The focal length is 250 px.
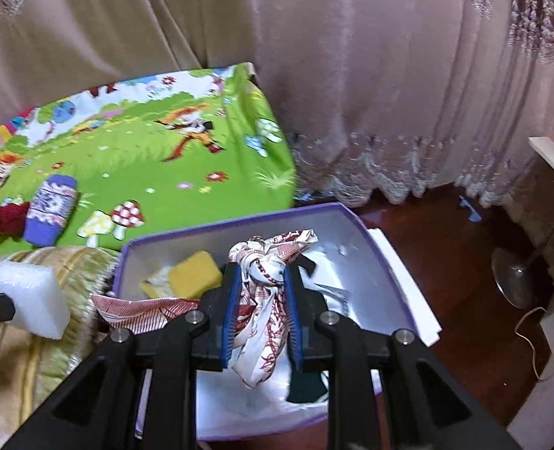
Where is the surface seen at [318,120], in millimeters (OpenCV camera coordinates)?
(143, -347, 781)

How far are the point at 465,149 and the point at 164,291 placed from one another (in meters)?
1.547

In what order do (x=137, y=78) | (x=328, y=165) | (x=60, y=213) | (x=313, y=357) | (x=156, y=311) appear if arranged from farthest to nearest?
(x=328, y=165), (x=137, y=78), (x=60, y=213), (x=156, y=311), (x=313, y=357)

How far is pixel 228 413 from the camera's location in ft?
0.817

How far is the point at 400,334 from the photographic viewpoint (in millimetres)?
72

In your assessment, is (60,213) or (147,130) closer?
(60,213)

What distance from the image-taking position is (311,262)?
0.382 m

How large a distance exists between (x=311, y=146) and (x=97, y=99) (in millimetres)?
772

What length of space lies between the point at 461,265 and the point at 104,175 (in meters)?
1.469

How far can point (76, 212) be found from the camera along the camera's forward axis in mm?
311

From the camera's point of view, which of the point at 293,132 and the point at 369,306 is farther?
the point at 293,132

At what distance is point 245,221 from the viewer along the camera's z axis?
32.0cm

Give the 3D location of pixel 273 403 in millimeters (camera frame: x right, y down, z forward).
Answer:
(-1, 232, 264)

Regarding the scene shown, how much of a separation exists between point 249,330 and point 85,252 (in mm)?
254

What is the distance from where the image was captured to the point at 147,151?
428 millimetres

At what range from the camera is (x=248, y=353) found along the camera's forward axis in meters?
0.114

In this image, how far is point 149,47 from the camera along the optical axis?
533 mm
